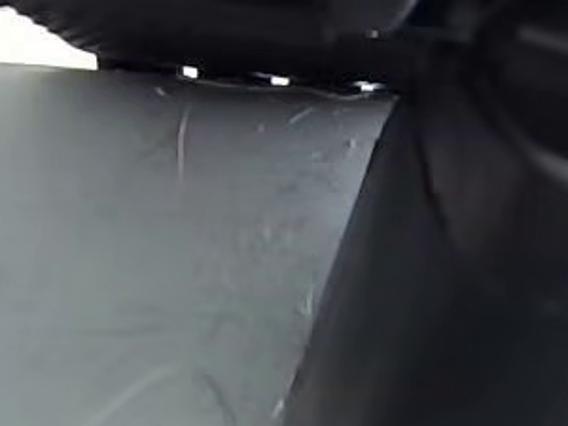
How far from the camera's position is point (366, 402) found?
60mm

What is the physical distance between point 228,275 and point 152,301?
0.033 feet

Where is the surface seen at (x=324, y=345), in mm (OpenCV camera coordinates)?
(5, 15, 66)

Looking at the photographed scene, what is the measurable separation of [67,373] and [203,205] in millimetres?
27

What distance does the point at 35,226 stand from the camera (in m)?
0.08

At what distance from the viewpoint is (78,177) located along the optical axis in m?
0.08

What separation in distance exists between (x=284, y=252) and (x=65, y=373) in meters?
0.03

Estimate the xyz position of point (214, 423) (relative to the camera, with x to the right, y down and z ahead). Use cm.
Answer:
(-0.9, 2.8, 7.7)

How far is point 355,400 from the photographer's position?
0.06 m

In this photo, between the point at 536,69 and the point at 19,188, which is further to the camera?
the point at 19,188

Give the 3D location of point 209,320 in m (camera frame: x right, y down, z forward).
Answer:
(-0.009, 0.014, 0.075)

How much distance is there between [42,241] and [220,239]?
2.2 centimetres

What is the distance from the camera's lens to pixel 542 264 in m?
0.05

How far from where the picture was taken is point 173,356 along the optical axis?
0.248ft

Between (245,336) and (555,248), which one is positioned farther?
(245,336)

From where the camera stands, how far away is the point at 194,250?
0.07 metres

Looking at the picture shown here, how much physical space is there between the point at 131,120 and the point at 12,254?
0.073ft

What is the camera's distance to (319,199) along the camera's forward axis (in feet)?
0.25

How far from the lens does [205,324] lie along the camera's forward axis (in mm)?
75

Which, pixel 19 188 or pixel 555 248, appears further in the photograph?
pixel 19 188
